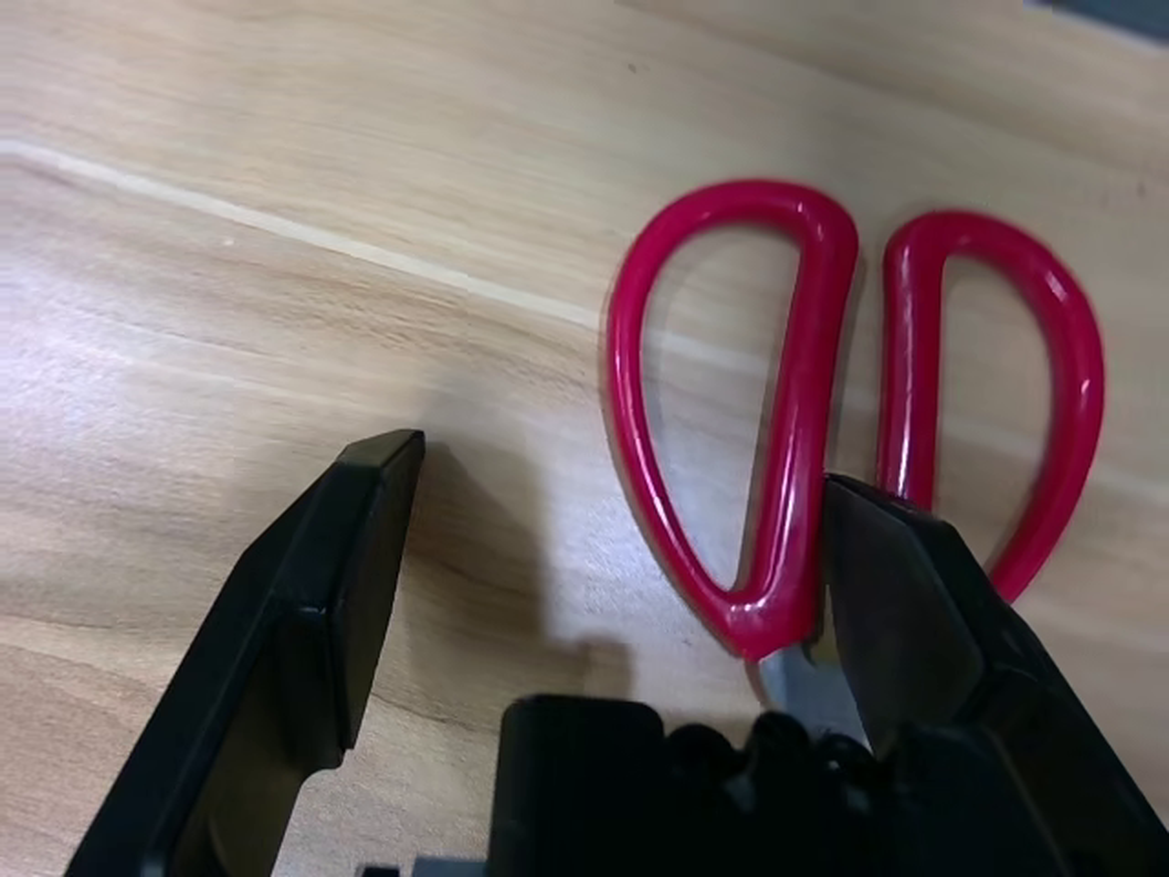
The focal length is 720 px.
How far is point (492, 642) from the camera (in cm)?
12.0
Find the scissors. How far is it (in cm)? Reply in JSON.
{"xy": [764, 620], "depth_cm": 11.8}
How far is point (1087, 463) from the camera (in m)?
0.124
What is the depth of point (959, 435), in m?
0.130
